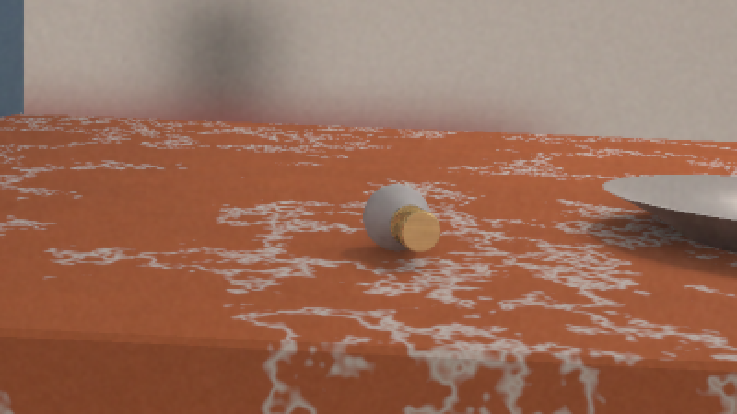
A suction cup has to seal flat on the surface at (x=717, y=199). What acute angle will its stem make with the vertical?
23°
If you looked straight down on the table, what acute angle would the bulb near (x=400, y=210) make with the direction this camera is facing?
15°
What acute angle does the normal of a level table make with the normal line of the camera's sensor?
81°
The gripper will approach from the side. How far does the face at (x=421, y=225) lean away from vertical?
1°
